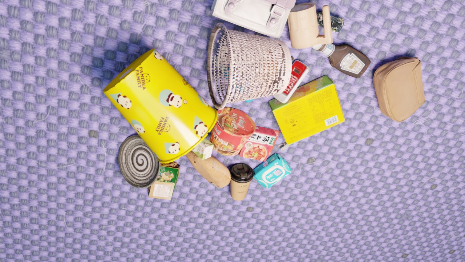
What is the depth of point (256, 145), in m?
1.14
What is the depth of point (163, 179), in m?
1.11
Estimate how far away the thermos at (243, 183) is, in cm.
122.6
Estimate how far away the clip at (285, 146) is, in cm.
120.2
